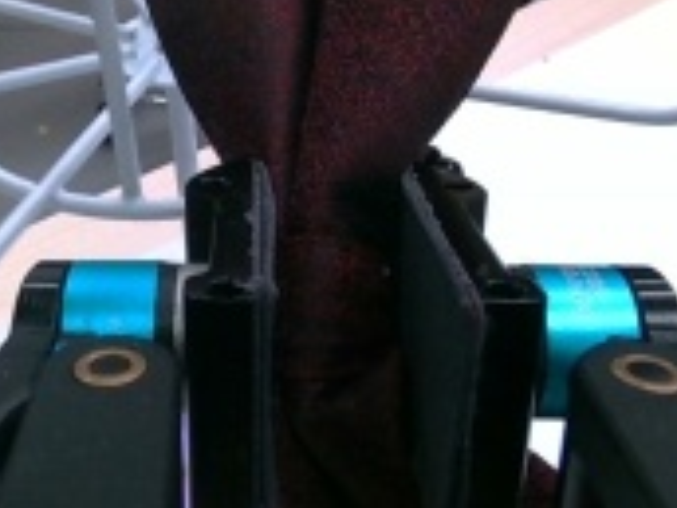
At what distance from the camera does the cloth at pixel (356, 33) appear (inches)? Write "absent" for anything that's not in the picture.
3.5 in, roughly.

